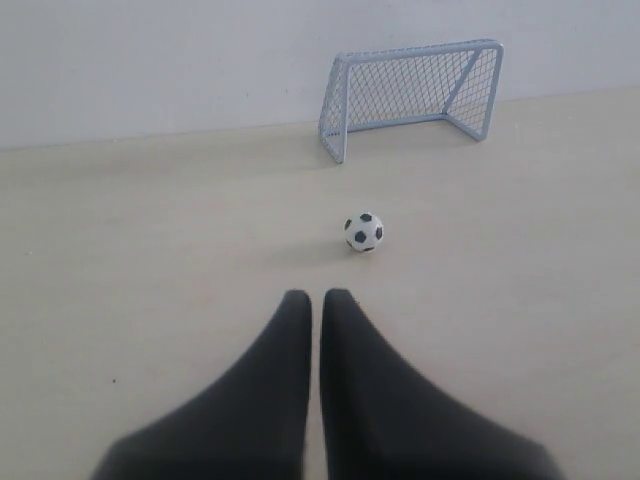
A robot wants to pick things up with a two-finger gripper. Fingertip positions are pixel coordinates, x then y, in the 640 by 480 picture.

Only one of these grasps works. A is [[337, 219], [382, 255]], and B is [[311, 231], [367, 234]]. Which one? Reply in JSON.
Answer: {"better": "A", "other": "finger_hits_object"}

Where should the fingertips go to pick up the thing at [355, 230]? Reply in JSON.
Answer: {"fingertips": [[336, 231], [390, 239]]}

